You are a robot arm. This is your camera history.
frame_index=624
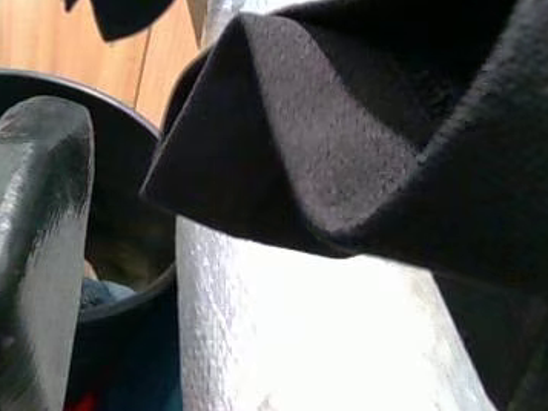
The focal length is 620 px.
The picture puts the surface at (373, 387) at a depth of 18.7 cm.
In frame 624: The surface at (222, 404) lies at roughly 26.1 cm from the camera.
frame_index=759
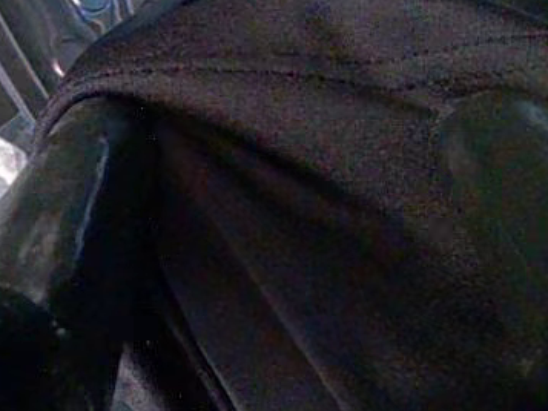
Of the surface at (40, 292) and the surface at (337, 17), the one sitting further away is the surface at (337, 17).
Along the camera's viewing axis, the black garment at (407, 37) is 9.7 cm out.
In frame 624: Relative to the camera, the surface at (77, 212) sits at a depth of 8.1 cm.
